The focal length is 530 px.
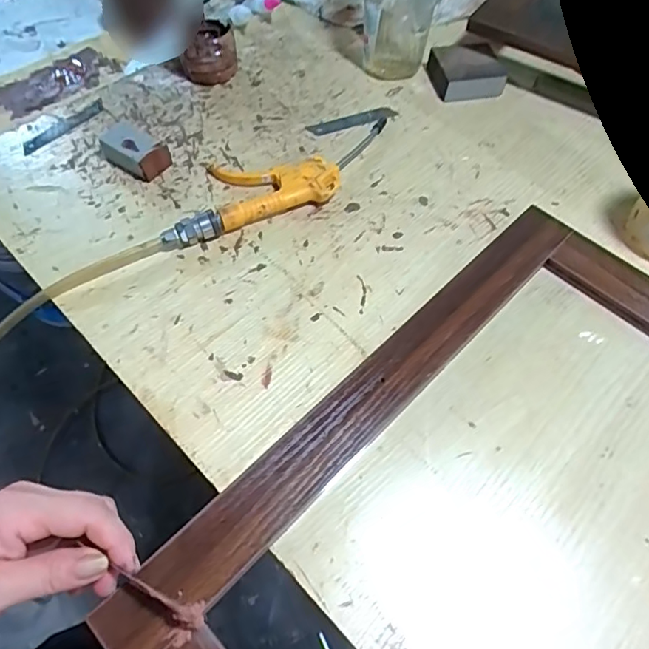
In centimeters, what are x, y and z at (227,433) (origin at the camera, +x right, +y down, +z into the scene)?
(-7.0, 7.9, 38.0)

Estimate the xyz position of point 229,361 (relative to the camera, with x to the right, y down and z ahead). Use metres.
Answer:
(-0.074, 0.028, 0.409)

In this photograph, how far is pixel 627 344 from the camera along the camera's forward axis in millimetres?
427

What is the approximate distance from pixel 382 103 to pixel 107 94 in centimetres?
30.1

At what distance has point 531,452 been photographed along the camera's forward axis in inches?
14.78

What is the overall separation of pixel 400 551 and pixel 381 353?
0.14 meters

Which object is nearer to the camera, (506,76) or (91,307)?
(91,307)

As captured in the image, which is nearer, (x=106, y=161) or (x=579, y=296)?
(x=579, y=296)

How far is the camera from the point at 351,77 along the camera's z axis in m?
0.60

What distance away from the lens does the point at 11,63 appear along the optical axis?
2.039 ft

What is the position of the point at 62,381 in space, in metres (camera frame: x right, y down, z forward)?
(-0.668, 0.144, 1.345)

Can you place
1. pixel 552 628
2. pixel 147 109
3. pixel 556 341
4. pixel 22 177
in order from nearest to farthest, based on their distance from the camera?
1. pixel 552 628
2. pixel 556 341
3. pixel 22 177
4. pixel 147 109

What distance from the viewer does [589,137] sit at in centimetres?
56.3

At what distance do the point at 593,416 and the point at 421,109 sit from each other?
371mm

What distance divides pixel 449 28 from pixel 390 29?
0.448ft

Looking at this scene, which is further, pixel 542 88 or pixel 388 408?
pixel 542 88

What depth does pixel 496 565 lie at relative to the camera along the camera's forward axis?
1.113ft

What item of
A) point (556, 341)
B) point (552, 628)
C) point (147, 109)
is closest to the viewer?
point (552, 628)

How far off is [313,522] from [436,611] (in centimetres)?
9.1

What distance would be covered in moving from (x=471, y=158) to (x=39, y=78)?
48.6 cm

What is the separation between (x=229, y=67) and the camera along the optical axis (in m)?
0.57

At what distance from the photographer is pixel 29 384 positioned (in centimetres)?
132.8

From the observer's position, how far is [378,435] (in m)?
0.38
